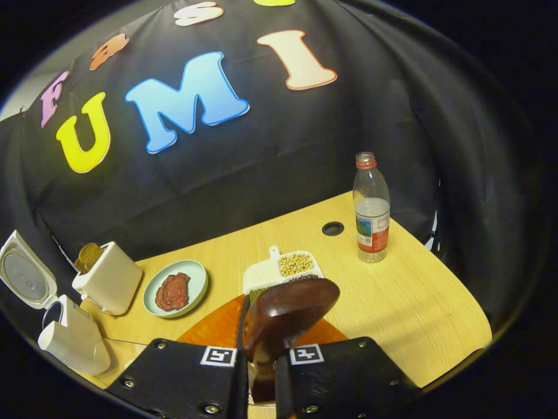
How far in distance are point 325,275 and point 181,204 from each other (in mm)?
495

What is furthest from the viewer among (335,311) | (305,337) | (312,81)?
(312,81)

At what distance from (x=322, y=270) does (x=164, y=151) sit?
0.56 meters

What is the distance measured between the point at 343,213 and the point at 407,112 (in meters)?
0.42

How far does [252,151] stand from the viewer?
53.1 cm

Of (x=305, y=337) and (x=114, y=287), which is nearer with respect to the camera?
(x=305, y=337)

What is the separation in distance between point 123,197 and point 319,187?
2.243 ft

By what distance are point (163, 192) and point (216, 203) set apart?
18.8 cm

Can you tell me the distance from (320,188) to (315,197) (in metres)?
0.04

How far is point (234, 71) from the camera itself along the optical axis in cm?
41.2

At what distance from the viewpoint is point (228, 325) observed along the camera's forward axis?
9.2 cm

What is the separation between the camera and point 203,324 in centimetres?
8.9

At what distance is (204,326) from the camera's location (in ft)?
0.28

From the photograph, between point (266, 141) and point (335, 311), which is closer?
point (335, 311)

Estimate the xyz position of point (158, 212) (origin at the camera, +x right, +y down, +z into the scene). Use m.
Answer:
(-0.411, 0.012, 0.577)

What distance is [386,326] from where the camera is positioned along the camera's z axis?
0.668ft

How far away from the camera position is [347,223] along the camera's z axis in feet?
1.50

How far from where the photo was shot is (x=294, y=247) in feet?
1.45

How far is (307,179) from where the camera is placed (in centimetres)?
58.4

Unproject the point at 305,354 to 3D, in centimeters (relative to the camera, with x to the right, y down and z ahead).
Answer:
(1.4, 7.3, 6.3)

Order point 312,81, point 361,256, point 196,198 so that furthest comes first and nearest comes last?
point 196,198 → point 312,81 → point 361,256

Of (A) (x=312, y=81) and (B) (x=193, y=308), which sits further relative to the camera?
(A) (x=312, y=81)

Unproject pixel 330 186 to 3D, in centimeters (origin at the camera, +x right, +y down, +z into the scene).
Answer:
(16.5, -8.4, 60.2)
